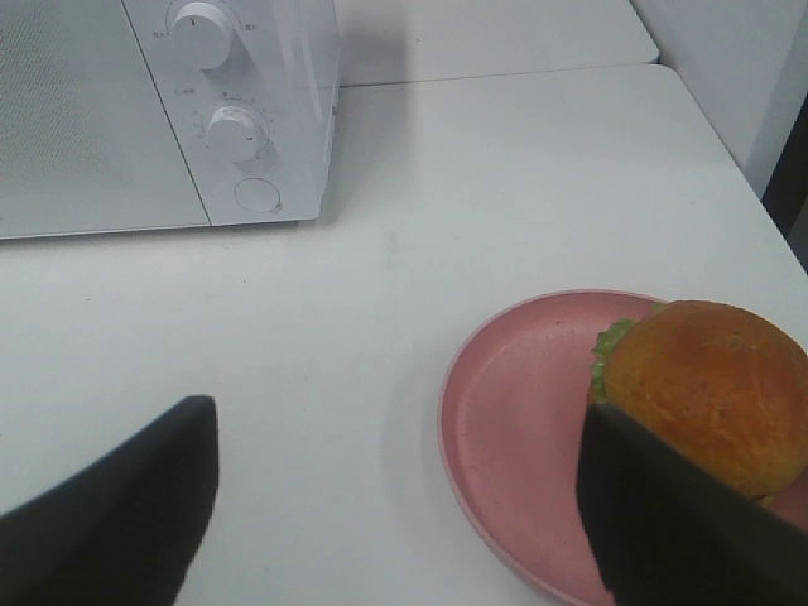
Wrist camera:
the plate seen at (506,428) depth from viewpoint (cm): 39.3
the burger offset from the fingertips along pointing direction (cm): 14.5
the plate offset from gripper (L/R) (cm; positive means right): 6.8
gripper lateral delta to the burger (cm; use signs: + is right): 14.1
